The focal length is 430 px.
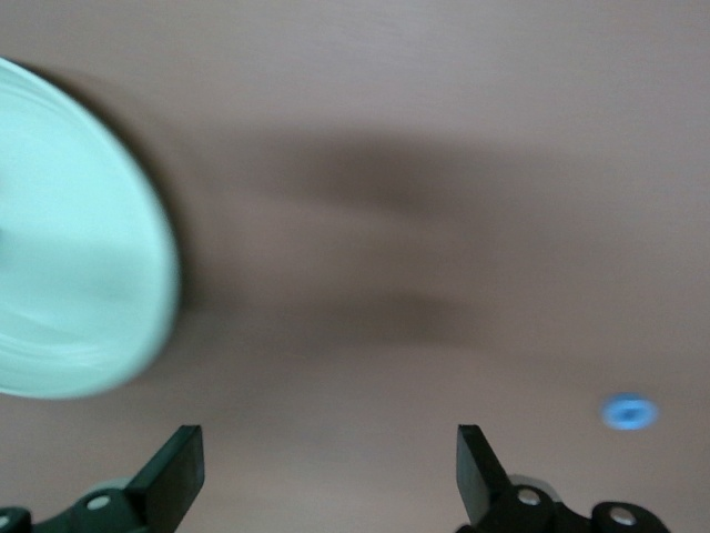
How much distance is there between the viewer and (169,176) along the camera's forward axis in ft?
0.769

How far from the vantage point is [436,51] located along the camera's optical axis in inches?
8.03

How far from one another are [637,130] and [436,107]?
0.101m

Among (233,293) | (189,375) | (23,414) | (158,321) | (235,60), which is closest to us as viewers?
(235,60)

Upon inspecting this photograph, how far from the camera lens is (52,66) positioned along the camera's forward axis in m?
0.216

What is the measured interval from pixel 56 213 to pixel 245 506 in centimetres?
25.2

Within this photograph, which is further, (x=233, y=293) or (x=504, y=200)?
(x=233, y=293)

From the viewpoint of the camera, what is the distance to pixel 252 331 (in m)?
0.271

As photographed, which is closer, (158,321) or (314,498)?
(158,321)

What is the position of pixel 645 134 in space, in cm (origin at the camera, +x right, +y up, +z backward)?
(14.4, 6.8, -21.3)

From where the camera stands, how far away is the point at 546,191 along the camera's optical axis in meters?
0.227

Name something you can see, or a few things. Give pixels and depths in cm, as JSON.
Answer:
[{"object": "green plate", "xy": [67, 245], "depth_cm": 25.0}]

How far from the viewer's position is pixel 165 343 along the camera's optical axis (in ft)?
0.914

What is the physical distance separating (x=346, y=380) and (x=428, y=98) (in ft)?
0.582

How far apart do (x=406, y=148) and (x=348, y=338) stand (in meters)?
0.119

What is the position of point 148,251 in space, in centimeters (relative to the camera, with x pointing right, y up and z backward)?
(-11.7, 1.1, -23.8)

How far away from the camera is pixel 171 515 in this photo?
0.408 feet

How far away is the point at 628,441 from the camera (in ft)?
0.954
